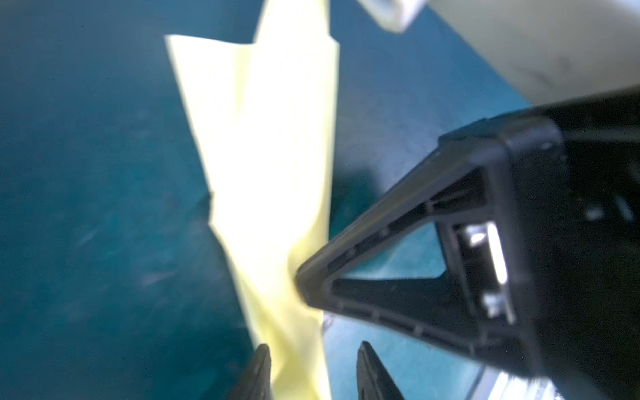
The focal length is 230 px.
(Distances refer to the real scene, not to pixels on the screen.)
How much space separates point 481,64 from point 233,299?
232mm

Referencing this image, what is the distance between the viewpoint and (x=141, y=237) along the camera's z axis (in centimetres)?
8.4

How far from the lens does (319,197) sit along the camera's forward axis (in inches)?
4.56

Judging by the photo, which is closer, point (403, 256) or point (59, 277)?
point (59, 277)

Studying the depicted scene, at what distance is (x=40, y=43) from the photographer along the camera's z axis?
0.076 metres

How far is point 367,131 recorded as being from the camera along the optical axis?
132 millimetres

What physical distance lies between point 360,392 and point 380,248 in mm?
50

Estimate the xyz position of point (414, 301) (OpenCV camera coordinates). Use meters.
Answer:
(0.036, 0.036, 0.087)

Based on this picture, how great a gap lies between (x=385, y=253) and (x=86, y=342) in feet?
0.432

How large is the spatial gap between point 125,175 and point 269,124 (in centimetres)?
5.9

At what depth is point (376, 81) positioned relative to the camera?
0.452 ft

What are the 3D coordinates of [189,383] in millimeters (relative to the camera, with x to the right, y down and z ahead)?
(-51, 67, 86)

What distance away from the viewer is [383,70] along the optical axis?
0.141 meters

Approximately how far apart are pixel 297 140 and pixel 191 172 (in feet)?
0.159

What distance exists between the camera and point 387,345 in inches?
5.06

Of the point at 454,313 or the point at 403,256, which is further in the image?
the point at 403,256

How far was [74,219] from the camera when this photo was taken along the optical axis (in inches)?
3.02

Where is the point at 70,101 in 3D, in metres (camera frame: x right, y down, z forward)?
(-0.087, -0.032, 0.079)

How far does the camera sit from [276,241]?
10.5 cm

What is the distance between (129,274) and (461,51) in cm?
23.5

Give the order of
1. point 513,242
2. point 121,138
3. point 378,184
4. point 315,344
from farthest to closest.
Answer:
point 378,184 → point 315,344 → point 121,138 → point 513,242

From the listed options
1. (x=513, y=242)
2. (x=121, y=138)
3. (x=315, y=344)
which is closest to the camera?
(x=513, y=242)

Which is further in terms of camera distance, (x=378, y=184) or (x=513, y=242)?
(x=378, y=184)
